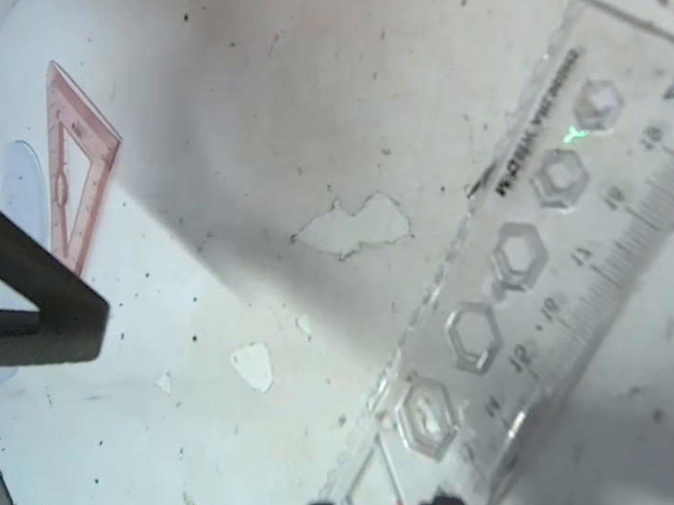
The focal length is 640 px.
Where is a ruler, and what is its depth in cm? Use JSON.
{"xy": [629, 105], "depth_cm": 10.1}
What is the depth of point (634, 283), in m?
0.098
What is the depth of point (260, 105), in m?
0.171
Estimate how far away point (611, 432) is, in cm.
9.9
